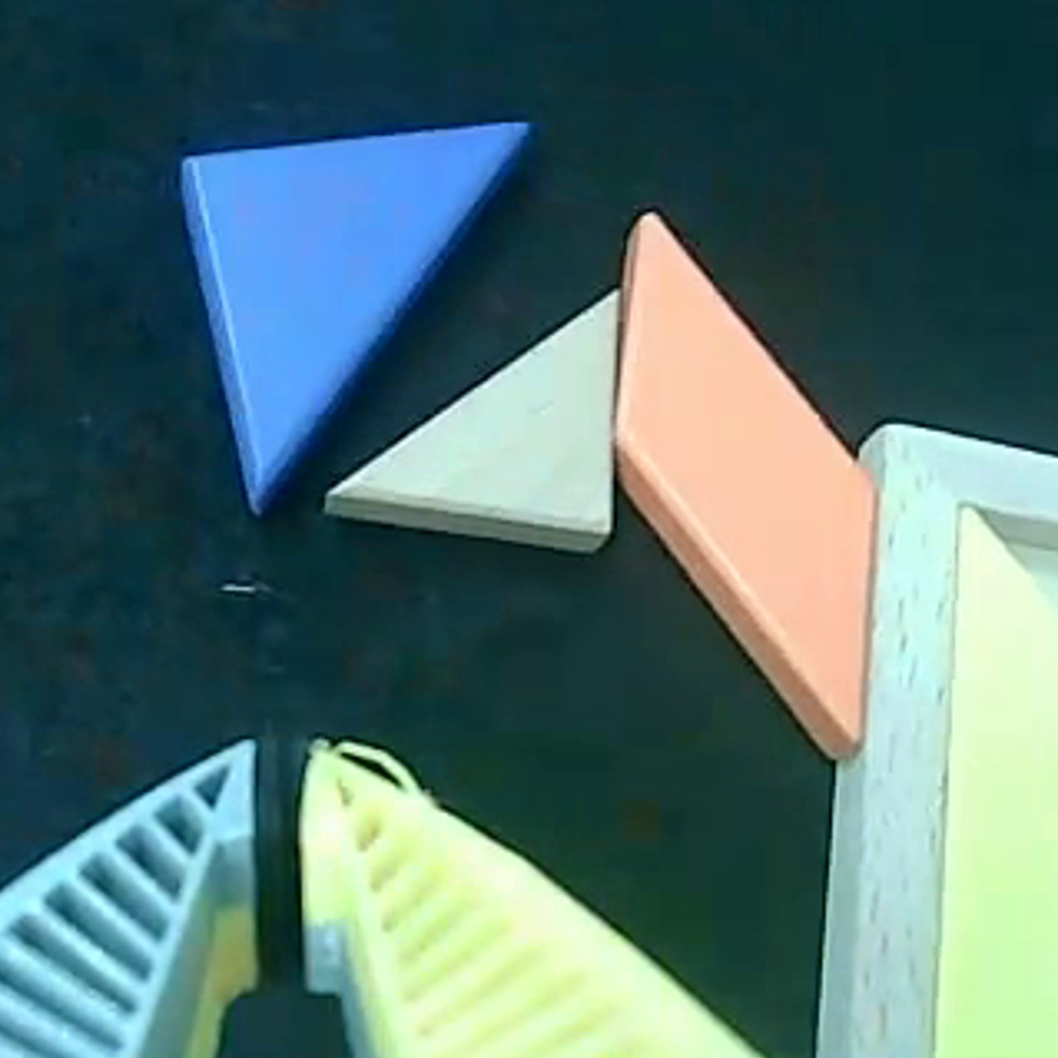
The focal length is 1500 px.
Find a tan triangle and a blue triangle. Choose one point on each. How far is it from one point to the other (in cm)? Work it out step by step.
Tan triangle: at (509, 465), depth ~ 18.8 cm
Blue triangle: at (316, 240), depth ~ 19.3 cm
Offset in the image plane ~ 3.8 cm
Depth offset = 19.3 - 18.8 = 0.5 cm
Distance = sqrt(offset in the image plane**2 + depth offset**2) = sqrt(3.8**2 + 0.5**2) = 3.8 cm
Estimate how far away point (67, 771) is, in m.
0.173
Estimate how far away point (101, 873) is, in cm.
11.3
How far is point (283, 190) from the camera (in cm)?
19.5
